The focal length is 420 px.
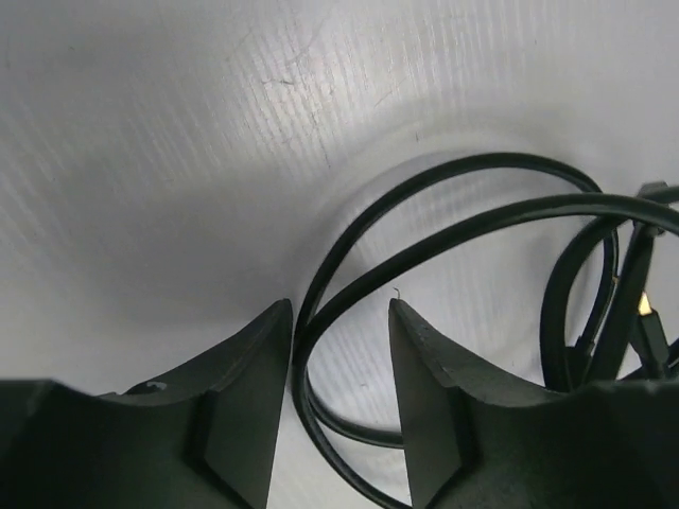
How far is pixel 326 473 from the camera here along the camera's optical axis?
189 mm

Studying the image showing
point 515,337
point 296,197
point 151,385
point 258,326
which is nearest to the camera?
point 151,385

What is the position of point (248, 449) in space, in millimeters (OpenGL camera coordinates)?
(-19, -43, -100)

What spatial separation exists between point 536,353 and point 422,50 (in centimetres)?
15.1

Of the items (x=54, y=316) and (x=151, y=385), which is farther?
(x=54, y=316)

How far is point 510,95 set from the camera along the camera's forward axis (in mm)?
146

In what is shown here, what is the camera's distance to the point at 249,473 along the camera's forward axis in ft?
0.32

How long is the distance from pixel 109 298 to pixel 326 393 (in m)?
0.09

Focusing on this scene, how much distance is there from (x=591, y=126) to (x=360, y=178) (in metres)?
0.10

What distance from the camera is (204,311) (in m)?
0.14

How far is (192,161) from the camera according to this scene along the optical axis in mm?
125

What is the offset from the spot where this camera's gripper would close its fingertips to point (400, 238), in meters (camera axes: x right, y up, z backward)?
(0.028, 0.029, -0.006)

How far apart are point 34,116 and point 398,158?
0.11 metres

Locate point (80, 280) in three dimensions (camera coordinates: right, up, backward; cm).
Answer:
(-7.7, -0.4, -12.9)

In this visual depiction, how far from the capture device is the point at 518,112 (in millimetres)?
149

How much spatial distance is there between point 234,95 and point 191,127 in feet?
0.05

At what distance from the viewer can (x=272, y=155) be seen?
5.17 inches

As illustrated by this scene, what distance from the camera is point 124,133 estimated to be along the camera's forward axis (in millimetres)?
118

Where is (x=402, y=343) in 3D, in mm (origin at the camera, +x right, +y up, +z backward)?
(22, -22, -124)

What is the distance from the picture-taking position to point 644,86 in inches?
6.28

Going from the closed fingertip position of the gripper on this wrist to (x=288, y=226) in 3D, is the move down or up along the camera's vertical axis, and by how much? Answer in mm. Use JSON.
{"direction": "up", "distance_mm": 31}

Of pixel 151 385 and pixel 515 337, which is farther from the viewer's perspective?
pixel 515 337

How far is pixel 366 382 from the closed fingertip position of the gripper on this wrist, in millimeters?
45

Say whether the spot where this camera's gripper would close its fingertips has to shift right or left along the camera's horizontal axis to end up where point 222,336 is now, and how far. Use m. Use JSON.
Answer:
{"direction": "left", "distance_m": 0.037}

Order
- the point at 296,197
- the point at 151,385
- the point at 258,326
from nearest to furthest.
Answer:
the point at 151,385, the point at 258,326, the point at 296,197

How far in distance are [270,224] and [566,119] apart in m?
0.12

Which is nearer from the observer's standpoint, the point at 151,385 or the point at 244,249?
the point at 151,385
